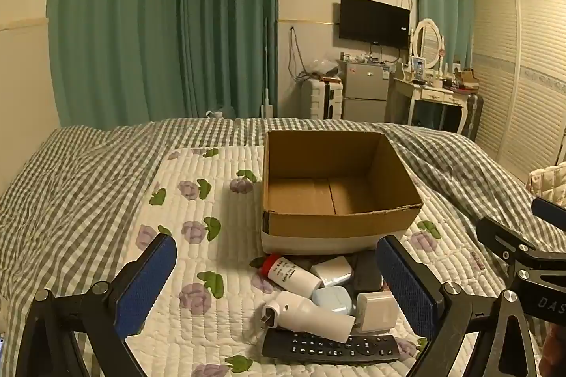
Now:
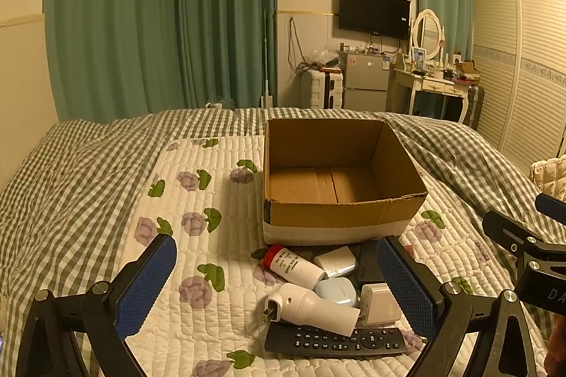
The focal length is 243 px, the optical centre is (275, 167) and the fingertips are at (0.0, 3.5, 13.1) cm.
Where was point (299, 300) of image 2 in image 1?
[296, 307]
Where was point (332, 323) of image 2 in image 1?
[328, 330]
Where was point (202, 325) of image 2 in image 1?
[201, 330]
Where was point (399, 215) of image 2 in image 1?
[395, 226]
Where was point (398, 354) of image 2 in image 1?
[392, 360]
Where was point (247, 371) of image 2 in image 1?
[245, 375]
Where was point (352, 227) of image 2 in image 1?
[348, 238]
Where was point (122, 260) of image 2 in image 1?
[123, 264]
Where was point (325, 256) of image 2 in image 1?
[322, 266]
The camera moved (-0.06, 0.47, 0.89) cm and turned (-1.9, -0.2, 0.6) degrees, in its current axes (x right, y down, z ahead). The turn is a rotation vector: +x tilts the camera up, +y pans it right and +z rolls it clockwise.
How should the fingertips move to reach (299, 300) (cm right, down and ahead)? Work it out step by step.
In image 1: (296, 307)
Lens distortion: too large to triangulate
Depth by eye: about 22.2 cm
Right of the camera: about 2.5 cm
Down from the camera: about 13.6 cm
Offset = (right, down, depth) - fingertips = (2.5, 13.6, 22.2) - (0.0, 3.5, 13.1) = (2.5, 10.1, 9.1) cm
Is that point where the fingertips would close? no
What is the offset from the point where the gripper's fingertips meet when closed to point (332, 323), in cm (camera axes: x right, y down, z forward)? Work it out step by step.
In image 1: (328, 330)
Lens distortion: too large to triangulate
Depth by eye: about 20.1 cm
Right of the camera: about 5.7 cm
Down from the camera: about 15.6 cm
Offset = (right, down, depth) - fingertips = (5.7, 15.6, 20.1) - (0.0, 3.5, 13.1) = (5.7, 12.1, 7.0) cm
Is that point where the fingertips would close? no
